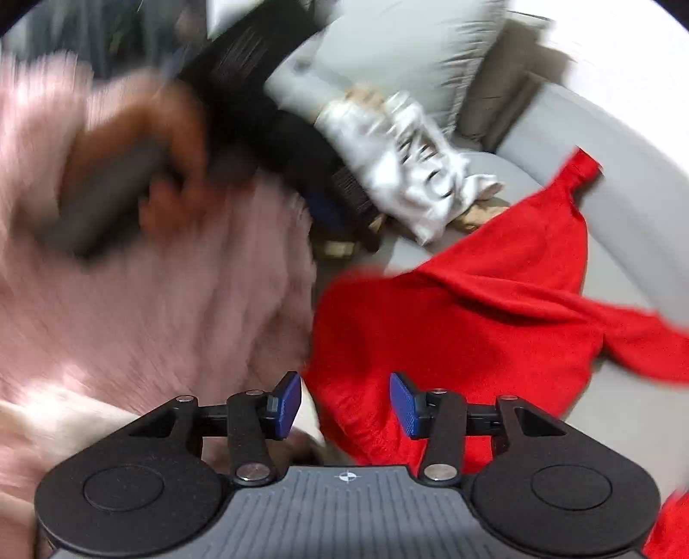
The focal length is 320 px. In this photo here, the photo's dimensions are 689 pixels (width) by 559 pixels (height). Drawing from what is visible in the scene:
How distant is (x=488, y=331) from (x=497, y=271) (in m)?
0.10

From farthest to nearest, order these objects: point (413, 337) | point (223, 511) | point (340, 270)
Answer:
point (340, 270) > point (413, 337) > point (223, 511)

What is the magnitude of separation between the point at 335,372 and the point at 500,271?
0.24 metres

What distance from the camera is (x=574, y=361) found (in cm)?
25.5

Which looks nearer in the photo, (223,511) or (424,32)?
(223,511)

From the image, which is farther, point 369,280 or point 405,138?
point 405,138

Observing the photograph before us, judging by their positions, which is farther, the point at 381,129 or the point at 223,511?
the point at 381,129

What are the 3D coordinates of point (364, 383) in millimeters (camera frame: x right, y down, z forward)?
(12, 63, 234)

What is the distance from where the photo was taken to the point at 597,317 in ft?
0.98

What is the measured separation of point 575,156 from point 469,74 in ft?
1.02

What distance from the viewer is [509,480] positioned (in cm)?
5.0

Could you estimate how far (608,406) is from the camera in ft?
0.82

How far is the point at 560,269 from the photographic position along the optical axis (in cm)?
39.5

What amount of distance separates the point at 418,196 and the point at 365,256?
93mm

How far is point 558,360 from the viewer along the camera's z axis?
0.850ft

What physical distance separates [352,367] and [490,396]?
0.382 feet

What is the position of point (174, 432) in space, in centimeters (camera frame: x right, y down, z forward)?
(-4.3, 3.3, 6.5)

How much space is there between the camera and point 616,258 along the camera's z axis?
0.47 metres

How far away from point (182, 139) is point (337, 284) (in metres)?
0.20

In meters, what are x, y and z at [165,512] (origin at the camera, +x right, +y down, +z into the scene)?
(-0.032, 0.037, 0.039)

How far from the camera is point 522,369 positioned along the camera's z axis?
25.5 cm

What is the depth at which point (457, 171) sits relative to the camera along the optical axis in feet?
1.36

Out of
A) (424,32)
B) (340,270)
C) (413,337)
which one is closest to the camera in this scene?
(413,337)
